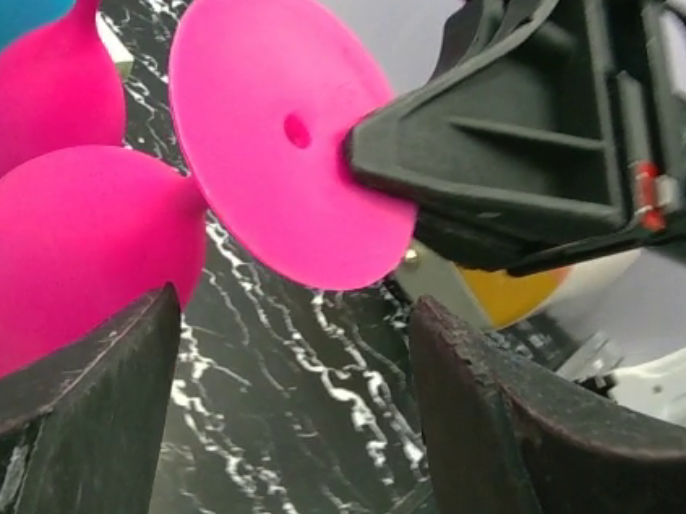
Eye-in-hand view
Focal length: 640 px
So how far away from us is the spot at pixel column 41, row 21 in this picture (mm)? 343 millimetres, roughly.
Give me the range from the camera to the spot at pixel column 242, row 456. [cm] 52.1 centimetres.
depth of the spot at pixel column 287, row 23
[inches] Looks like 5.7 inches.
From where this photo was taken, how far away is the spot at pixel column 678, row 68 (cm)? Looks like 73.8 centimetres.
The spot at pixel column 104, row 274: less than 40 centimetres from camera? Yes
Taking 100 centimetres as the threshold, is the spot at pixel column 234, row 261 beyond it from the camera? No
